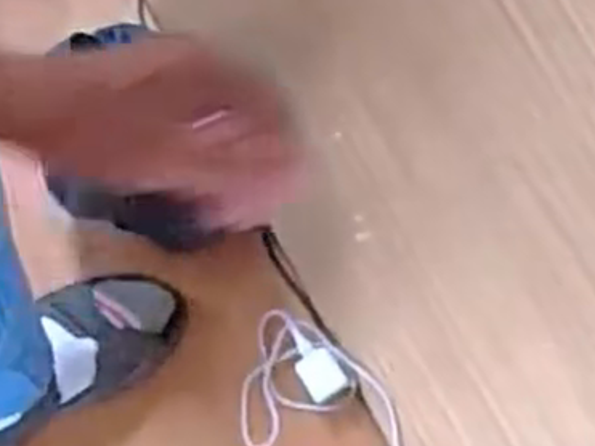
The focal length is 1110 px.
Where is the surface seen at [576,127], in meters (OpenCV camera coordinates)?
(0.180, -0.061, 0.711)

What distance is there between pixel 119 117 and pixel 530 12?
0.344 metres

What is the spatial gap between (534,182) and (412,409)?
30.8 centimetres

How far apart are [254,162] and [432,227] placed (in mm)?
440

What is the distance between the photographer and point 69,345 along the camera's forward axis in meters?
1.021

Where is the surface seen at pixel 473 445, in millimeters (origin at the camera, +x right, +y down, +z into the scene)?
(150, 189, 937)

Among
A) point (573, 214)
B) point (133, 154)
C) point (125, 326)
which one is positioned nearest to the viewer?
point (133, 154)

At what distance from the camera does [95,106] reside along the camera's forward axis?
47.4 centimetres

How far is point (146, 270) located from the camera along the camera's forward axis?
1096 mm

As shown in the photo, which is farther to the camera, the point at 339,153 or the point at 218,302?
the point at 218,302

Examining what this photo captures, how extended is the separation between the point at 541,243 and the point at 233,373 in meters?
0.393

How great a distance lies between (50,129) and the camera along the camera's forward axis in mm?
471

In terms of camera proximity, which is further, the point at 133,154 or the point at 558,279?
the point at 558,279

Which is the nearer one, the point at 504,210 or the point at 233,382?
the point at 504,210

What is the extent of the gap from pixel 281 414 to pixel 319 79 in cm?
32.2

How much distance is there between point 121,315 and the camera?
1.049 metres

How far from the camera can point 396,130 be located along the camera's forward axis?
3.033 ft

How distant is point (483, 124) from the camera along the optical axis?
0.811 meters

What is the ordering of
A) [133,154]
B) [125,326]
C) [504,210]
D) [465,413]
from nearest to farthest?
[133,154] < [504,210] < [465,413] < [125,326]

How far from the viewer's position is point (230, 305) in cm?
109.1

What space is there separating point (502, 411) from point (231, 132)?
494mm

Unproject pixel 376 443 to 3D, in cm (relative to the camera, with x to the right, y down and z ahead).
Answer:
(7.4, 20.7, 103.4)

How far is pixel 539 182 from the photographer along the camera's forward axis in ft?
2.514
